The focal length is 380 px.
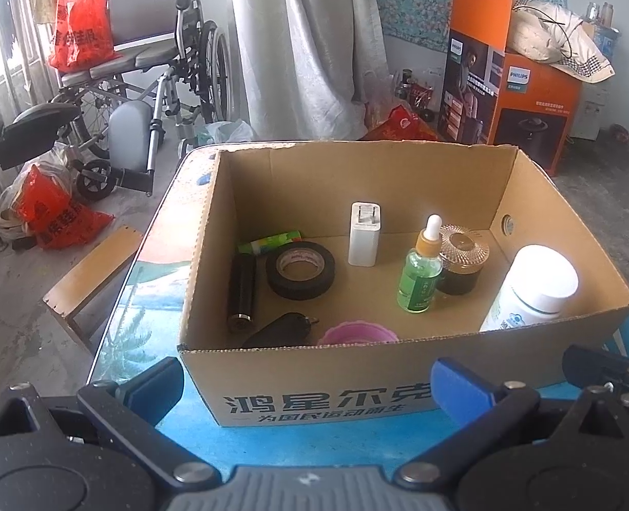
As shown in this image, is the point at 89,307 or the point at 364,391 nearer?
the point at 364,391

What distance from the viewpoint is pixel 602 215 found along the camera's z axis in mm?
1255

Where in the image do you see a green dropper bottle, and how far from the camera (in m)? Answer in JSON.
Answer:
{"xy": [419, 272], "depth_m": 0.319}

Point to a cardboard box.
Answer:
(555, 187)

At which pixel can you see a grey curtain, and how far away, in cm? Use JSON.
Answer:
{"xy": [305, 24], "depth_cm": 106.2}

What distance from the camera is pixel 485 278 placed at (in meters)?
0.379

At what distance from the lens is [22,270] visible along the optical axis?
1.062 m

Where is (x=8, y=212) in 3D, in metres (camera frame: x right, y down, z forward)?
(-1.139, -0.174, 1.091)

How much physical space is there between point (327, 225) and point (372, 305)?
104mm

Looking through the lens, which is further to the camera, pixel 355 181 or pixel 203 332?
pixel 355 181

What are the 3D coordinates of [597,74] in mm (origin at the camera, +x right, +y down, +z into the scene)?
(1065, -692, 1024)

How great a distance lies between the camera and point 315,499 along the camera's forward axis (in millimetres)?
52

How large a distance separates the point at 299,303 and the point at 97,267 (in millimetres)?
650

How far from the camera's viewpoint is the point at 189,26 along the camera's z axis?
117.9 cm

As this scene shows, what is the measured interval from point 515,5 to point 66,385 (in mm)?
1891

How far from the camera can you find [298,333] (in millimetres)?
320

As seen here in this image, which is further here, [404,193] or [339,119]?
[339,119]

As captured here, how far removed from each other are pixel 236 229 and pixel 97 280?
21.84 inches

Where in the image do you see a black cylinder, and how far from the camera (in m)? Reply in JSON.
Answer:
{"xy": [241, 293], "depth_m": 0.339}

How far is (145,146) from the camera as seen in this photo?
95.8cm

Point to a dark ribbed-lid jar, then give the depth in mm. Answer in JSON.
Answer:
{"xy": [459, 259], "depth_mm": 338}

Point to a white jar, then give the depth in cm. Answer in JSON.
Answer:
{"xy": [534, 288], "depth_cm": 23.2}

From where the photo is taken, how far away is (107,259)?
31.63 inches
